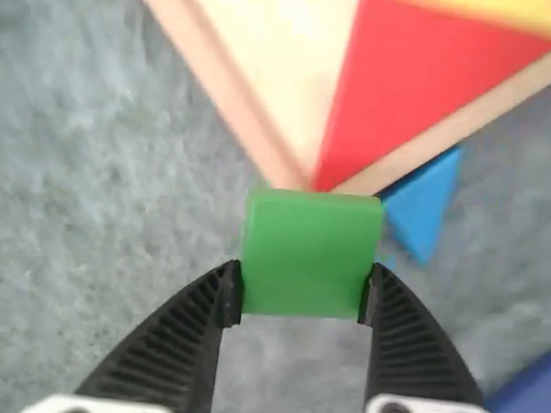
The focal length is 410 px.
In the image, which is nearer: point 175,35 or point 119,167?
point 175,35

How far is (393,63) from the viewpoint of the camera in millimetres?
139

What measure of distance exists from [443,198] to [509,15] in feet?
0.21

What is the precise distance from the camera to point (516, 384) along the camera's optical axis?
0.19 m

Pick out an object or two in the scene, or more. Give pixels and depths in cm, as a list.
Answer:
- tray (233, 92): 14.3 cm
- light blue triangle (424, 206): 15.6 cm

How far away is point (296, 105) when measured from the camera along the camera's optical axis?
5.91 inches

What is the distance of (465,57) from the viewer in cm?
13.9

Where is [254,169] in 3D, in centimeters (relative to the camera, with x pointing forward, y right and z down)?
(16.0, -0.8, -1.4)

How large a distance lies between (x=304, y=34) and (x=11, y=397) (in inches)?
7.71

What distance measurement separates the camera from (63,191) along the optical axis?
16.0 centimetres

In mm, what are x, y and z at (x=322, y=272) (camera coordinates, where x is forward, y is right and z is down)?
(125, 14, 20)

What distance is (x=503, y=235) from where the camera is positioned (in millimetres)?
171

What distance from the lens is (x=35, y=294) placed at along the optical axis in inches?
6.75

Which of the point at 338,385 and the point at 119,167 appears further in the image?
the point at 338,385

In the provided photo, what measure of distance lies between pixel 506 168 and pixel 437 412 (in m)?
0.12

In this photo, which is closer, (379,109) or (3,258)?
(379,109)

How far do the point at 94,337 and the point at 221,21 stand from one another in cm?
13.6

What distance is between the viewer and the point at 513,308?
7.09 inches
